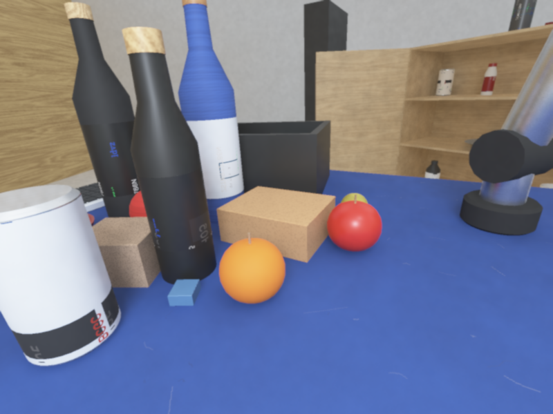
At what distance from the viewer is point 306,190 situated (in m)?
0.45

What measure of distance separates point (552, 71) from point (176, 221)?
0.40 meters

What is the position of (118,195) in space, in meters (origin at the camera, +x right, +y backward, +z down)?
(-0.249, -0.437, -0.018)

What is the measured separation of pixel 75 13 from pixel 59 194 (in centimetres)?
32.5

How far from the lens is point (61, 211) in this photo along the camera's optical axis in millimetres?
181

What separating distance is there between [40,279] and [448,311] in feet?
1.00

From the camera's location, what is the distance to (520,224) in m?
0.34

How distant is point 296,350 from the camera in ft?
0.68

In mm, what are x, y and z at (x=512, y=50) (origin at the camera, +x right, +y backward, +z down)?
(1013, -1190, -675)

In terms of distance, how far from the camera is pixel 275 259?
9.47 inches

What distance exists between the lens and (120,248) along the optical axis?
26.8 centimetres

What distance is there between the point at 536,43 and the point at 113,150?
1589 mm

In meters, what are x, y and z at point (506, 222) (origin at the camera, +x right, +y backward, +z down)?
(0.280, -0.338, 0.019)

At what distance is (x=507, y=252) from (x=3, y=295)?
0.46m

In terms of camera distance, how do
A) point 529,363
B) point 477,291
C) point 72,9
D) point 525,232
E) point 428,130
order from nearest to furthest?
point 529,363 < point 477,291 < point 525,232 < point 72,9 < point 428,130

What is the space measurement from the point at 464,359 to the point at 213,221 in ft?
1.09

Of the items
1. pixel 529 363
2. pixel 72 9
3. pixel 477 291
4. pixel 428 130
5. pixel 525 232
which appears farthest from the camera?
pixel 428 130

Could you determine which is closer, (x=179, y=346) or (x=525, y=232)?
(x=179, y=346)

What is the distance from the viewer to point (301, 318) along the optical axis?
236 millimetres

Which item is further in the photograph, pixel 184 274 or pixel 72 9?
pixel 72 9

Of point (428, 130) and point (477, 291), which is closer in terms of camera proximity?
point (477, 291)

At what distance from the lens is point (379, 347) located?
0.21 metres

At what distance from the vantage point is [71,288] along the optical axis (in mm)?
192
